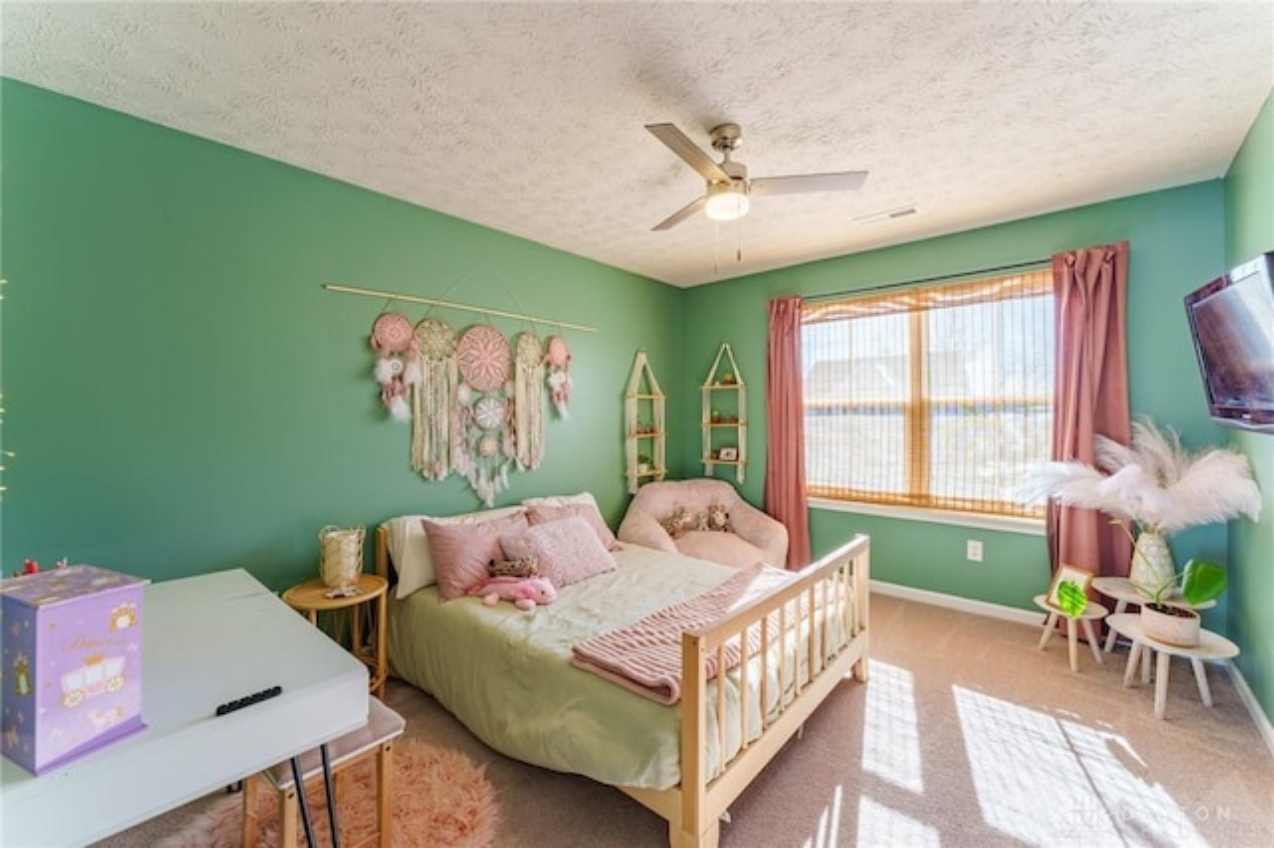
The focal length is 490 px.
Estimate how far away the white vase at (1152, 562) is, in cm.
244.3
